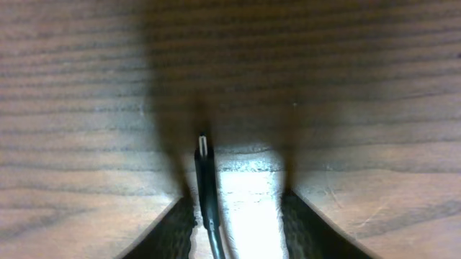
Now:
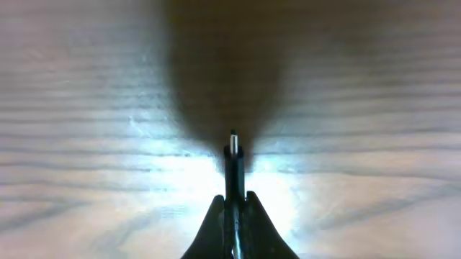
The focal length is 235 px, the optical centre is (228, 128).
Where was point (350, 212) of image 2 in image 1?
[397, 217]
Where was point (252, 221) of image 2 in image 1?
on the gripper
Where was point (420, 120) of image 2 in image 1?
out of view
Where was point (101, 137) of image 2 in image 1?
[102, 132]
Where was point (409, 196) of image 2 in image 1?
out of view
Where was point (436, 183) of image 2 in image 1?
out of view
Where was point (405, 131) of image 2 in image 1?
out of view
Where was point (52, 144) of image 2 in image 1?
[47, 142]
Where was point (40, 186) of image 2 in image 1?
[37, 191]
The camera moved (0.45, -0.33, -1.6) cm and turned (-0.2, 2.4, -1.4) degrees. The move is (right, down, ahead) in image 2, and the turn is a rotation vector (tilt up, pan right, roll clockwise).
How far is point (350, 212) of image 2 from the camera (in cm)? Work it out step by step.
In image 1: (397, 217)
Lens distortion: small
With the camera's turn undone = (397, 217) rotated by (0.2, -2.4, 1.4) degrees = (380, 217)
Disparity in x = 380 - 350 = 30 px
Pixels from centre = 380 - 228 = 152 px
Depth = (focal length × move right - pixels from centre × move ahead) / disparity = (235 × 0.45 - 152 × (-1.6)) / 30 = (105.75 - (-243.2)) / 30 = 348.95 / 30 = 11.6 cm
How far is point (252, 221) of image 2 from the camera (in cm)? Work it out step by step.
In image 1: it moves with the camera, so can't triangulate
Depth by eye ≈ 7.0 cm
